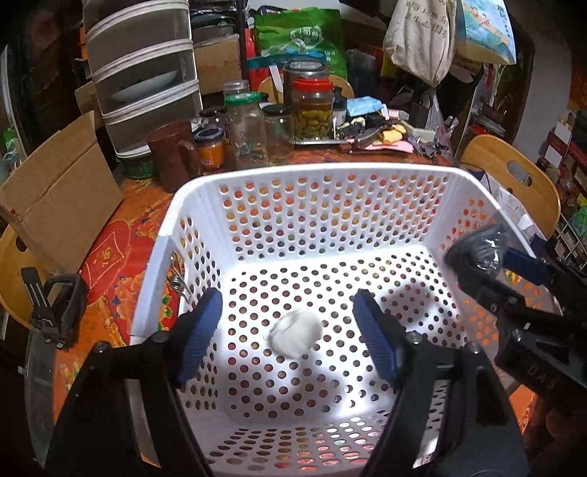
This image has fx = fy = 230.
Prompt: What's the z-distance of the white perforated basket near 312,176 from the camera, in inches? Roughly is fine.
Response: 8 inches

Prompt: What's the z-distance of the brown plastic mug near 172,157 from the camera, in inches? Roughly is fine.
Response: 13 inches

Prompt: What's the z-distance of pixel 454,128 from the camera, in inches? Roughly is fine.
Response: 25 inches

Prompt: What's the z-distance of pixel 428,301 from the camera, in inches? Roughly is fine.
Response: 8 inches

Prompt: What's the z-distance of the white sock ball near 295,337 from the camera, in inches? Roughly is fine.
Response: 7 inches

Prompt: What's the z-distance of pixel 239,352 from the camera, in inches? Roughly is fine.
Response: 7 inches

